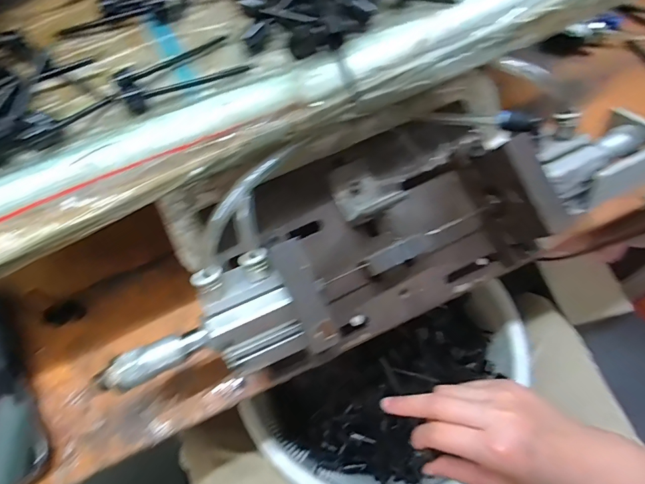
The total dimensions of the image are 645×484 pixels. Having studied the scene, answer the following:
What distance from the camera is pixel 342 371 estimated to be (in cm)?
45.0

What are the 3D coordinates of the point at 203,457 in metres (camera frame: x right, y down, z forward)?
(-0.144, 0.259, 0.477)

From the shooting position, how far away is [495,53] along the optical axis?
290mm

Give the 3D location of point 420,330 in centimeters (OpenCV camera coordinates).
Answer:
(11.2, 10.2, 47.0)

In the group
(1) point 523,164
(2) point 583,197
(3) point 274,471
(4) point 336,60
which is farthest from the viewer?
(3) point 274,471

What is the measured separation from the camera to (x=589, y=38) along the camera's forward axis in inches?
17.78

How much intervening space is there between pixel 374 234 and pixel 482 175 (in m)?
0.094

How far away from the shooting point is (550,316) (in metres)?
0.586

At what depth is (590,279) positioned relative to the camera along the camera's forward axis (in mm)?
927

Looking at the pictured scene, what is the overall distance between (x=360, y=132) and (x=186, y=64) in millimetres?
150

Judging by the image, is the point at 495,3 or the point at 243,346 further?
the point at 495,3

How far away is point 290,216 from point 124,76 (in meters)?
0.156

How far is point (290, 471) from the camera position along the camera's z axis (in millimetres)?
448

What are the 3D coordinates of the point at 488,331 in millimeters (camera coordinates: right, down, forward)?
(223, 121, 558)

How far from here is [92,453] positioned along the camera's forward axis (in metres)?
0.296

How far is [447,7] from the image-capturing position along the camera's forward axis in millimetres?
272

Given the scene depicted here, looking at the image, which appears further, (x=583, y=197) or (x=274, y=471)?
(x=274, y=471)

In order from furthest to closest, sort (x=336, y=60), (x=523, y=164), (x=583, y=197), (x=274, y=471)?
(x=274, y=471), (x=583, y=197), (x=523, y=164), (x=336, y=60)

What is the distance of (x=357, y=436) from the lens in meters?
0.462

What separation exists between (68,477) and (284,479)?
0.230 m

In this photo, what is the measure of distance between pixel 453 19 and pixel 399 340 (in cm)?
33.6

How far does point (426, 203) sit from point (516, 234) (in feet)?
0.233

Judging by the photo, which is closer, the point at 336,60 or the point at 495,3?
the point at 336,60
